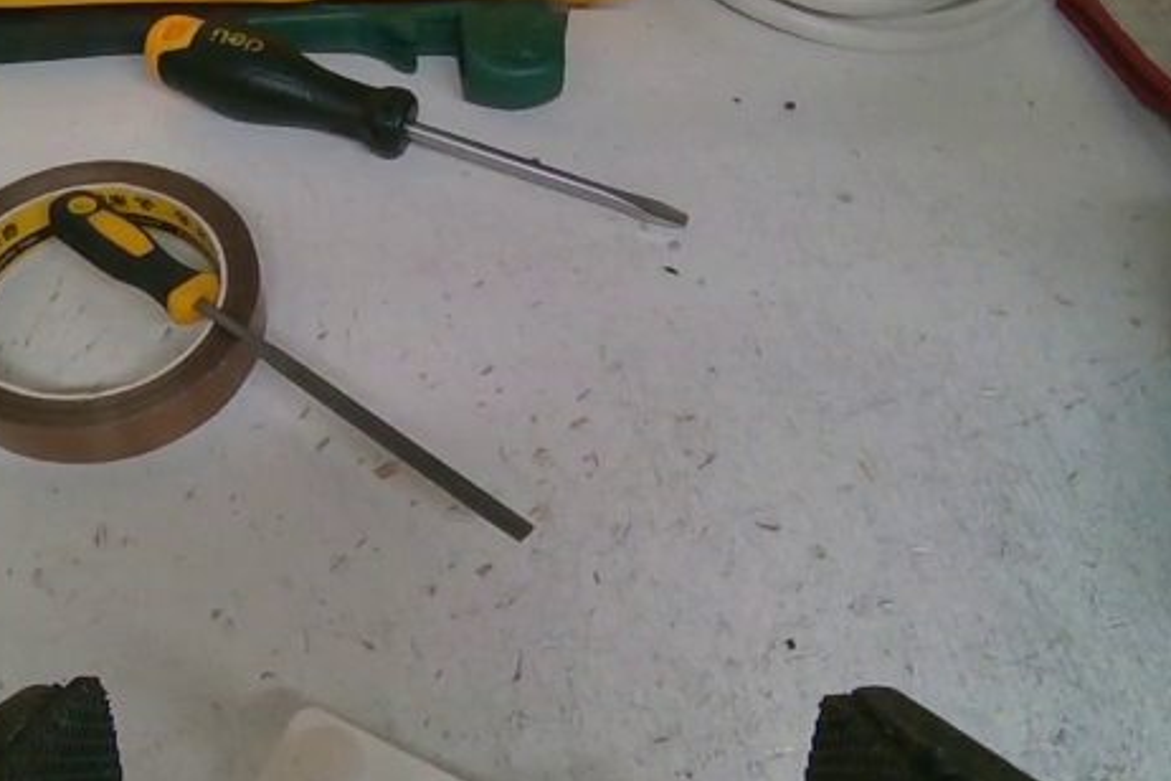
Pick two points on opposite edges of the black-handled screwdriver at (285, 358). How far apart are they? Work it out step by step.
Actual span: about 17.7 cm
Endpoints: (52, 201), (531, 524)
Apparent span = sqrt((531 - 52)^2 + (524 - 201)^2) = 578 px
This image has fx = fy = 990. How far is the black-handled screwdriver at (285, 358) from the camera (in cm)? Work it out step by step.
Depth = focal length * actual span / apparent span = 990 * 17.7 / 578 = 30.3 cm
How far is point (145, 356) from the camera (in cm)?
29.8
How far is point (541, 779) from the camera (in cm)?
24.0
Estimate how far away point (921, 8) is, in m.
0.401
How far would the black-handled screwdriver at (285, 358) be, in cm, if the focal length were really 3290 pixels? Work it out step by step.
Depth = focal length * actual span / apparent span = 3290 * 17.7 / 578 = 100.7 cm
